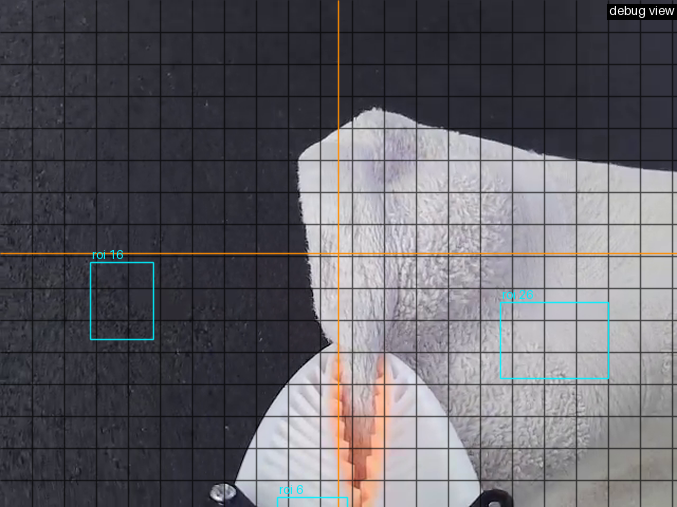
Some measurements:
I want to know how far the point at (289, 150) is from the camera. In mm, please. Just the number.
197
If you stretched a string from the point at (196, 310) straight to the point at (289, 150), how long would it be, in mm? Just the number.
63
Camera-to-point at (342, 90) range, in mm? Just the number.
206
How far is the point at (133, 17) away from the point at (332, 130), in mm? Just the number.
100
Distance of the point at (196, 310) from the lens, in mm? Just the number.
180
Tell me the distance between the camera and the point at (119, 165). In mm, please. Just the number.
187
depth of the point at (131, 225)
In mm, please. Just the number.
183
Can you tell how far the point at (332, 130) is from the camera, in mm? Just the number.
202
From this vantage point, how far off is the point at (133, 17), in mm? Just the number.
202
